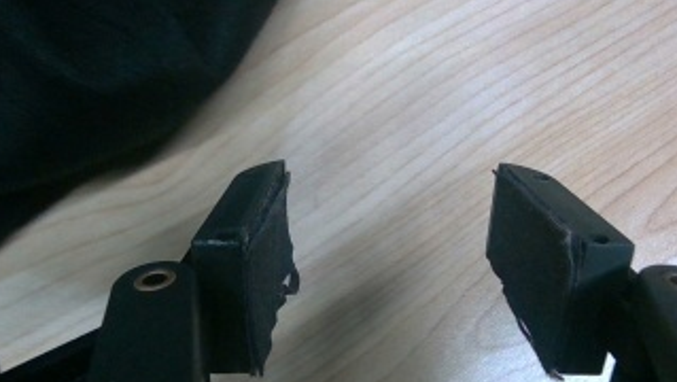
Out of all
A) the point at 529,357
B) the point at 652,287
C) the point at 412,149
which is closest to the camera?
the point at 652,287

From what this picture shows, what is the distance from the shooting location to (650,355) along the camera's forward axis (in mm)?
61

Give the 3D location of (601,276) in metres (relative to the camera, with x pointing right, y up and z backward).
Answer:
(0.042, -0.014, -0.072)

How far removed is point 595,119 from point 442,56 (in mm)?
58

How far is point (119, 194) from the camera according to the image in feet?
0.478

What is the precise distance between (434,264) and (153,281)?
0.292ft

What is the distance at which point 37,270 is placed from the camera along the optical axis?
0.451ft

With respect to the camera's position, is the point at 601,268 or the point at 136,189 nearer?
the point at 601,268

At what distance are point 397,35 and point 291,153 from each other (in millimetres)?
61

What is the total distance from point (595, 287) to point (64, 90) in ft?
0.346

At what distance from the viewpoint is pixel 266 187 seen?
91 mm

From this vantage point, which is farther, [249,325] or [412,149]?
[412,149]

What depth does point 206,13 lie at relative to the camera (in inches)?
4.71

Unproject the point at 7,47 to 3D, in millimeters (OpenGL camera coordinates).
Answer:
(-64, 28, -89)

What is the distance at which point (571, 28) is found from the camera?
0.171 m

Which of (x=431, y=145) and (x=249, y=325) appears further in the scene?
(x=431, y=145)

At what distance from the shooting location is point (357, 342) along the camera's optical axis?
132 millimetres

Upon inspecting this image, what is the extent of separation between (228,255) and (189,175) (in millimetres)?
82

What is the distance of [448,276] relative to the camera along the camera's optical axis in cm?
13.9

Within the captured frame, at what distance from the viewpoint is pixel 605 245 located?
70 millimetres

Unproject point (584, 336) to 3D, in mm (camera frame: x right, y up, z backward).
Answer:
(41, -24, -76)

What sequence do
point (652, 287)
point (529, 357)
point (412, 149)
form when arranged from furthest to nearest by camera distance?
point (412, 149) > point (529, 357) > point (652, 287)

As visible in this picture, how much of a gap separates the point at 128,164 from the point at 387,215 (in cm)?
8.5
